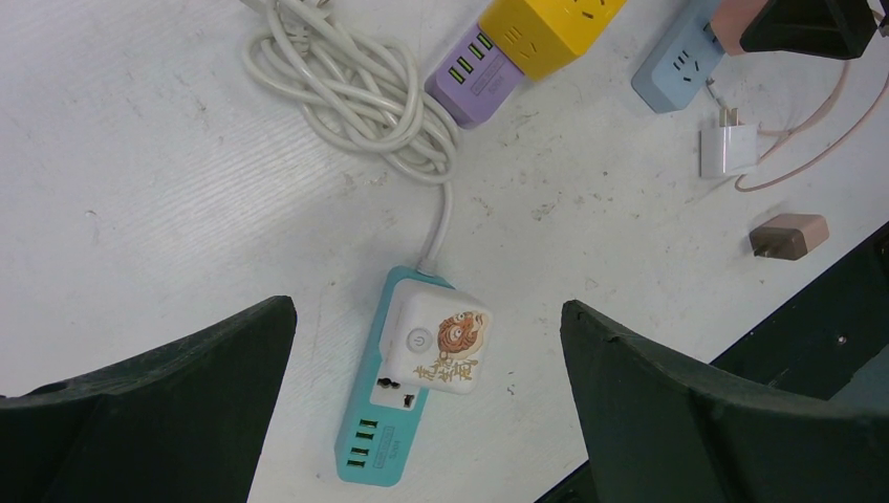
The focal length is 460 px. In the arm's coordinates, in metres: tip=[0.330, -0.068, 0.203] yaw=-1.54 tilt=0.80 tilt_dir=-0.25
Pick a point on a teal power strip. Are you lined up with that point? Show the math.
Teal power strip: at (377, 430)
Where the gripper would land, going straight down: (364, 248)
Offset right in the image: about 0.003 m
Offset up in the image: about -0.129 m
Image right, in the arm's axes = (cos(yaw), sin(yaw)) = (cos(-1.54), sin(-1.54)) = (0.031, -1.000)
Image up, in the arm's axes = (-sin(yaw), cos(yaw)) = (1.000, 0.031)
Move = offset right * image right + offset up * image up = 0.003 * (0.031, -1.000) + (-0.129) * (1.000, 0.031) = (-0.129, -0.007) m
New position = tip + move = (0.330, -0.068) + (-0.129, -0.007) = (0.201, -0.075) m
Distance to move = sqrt((-0.129)^2 + (-0.007)^2) = 0.129 m
Lined up (within 0.02 m)? 0.129 >= 0.02, so no
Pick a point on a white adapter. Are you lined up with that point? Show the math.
White adapter: at (730, 154)
Where the gripper would land, going straight down: (364, 248)
Offset right in the image: about 0.306 m
Offset up in the image: about 0.077 m
Image right, in the arm's axes = (cos(yaw), sin(yaw)) = (cos(-1.54), sin(-1.54)) = (0.031, -1.000)
Image up, in the arm's axes = (-sin(yaw), cos(yaw)) = (1.000, 0.031)
Move = offset right * image right + offset up * image up = 0.306 * (0.031, -1.000) + 0.077 * (1.000, 0.031) = (0.086, -0.304) m
New position = tip + move = (0.330, -0.068) + (0.086, -0.304) = (0.416, -0.372) m
Distance to move = sqrt(0.086^2 + (-0.304)^2) = 0.316 m
Lined up (within 0.02 m)? 0.316 >= 0.02, so no
